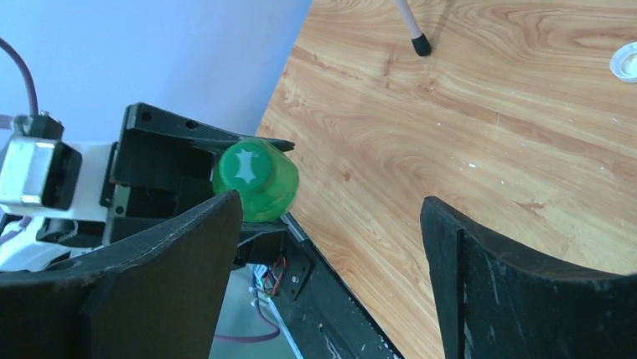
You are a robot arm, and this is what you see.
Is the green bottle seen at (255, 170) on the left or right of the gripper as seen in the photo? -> left
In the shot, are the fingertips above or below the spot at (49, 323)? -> above
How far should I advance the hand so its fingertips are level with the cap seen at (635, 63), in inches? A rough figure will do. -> around 6 in
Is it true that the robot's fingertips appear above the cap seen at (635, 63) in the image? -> no
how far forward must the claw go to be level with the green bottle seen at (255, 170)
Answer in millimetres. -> around 40 mm
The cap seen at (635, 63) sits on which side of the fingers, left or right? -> right
